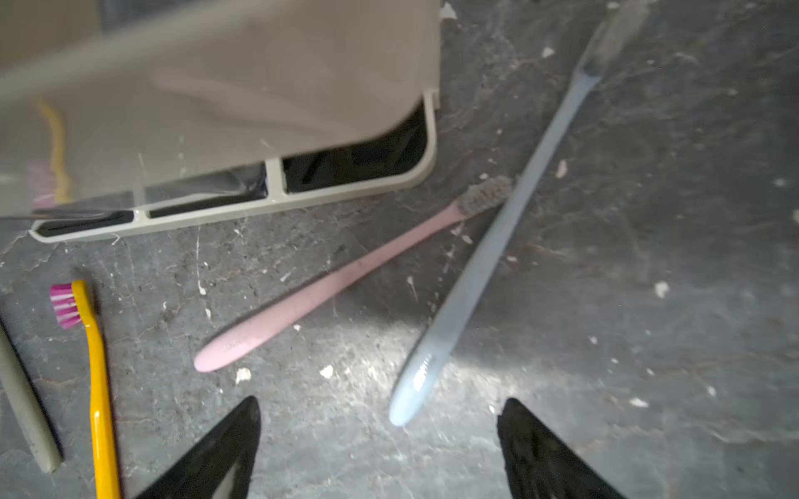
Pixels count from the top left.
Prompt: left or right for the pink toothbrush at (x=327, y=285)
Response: left

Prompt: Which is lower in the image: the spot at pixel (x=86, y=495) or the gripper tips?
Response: the spot at pixel (x=86, y=495)

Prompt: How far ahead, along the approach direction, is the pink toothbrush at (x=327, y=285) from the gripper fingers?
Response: approximately 5.7 centimetres

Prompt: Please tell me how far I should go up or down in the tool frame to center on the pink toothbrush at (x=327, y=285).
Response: 0.9 centimetres up

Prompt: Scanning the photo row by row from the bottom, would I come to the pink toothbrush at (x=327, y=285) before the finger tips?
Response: no

